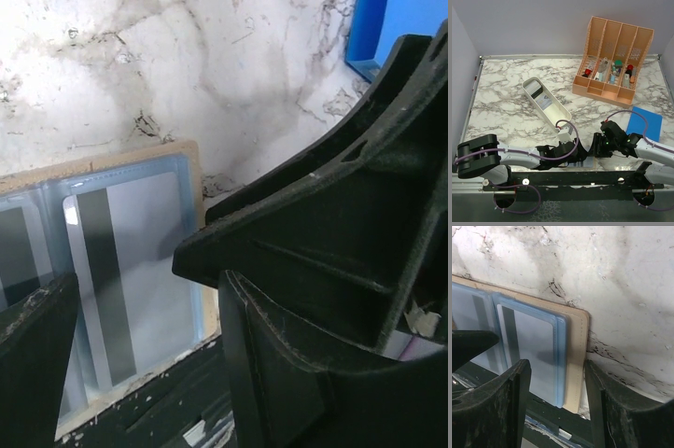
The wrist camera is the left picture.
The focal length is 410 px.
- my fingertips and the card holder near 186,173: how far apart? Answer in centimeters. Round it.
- roughly 6 centimeters
